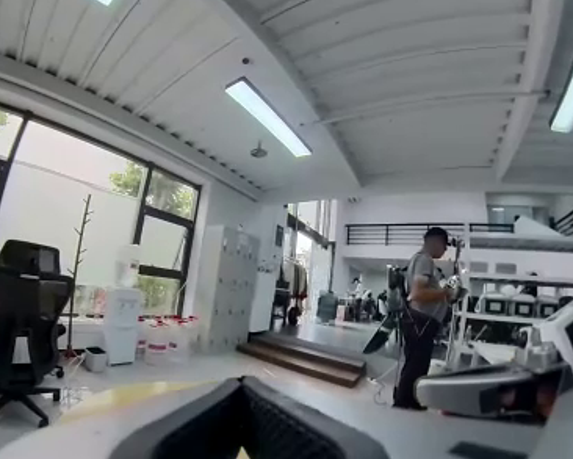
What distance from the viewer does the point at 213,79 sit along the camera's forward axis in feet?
6.76

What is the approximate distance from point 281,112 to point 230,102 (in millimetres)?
547

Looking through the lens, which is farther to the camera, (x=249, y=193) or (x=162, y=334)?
(x=249, y=193)

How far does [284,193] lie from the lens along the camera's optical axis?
4436 mm

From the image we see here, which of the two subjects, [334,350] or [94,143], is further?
[334,350]

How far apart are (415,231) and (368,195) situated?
2562 millimetres

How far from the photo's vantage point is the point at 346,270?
625.8 centimetres

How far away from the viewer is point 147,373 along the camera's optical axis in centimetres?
185.7

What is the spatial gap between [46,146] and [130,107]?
1107 millimetres

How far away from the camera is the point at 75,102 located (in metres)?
1.82

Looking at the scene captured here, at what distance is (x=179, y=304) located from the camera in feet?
10.76

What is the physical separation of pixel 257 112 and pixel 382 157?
76.85 inches

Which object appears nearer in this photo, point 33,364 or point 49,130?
point 33,364

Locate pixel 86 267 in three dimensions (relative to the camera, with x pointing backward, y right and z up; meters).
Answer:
(-2.161, -2.360, -0.393)

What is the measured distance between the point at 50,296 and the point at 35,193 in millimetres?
1879

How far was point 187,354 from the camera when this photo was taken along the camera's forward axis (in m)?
2.43

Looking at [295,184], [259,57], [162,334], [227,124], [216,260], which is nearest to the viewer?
[259,57]

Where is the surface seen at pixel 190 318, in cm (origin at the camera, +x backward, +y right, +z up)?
(-286.0, -128.6, -121.2)

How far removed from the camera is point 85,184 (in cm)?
221.3

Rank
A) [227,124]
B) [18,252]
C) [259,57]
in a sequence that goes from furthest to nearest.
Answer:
1. [227,124]
2. [259,57]
3. [18,252]

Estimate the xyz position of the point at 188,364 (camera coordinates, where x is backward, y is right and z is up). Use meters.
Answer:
(-2.382, -1.138, -1.628)

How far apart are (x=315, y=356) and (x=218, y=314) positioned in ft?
4.94

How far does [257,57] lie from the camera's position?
1829mm
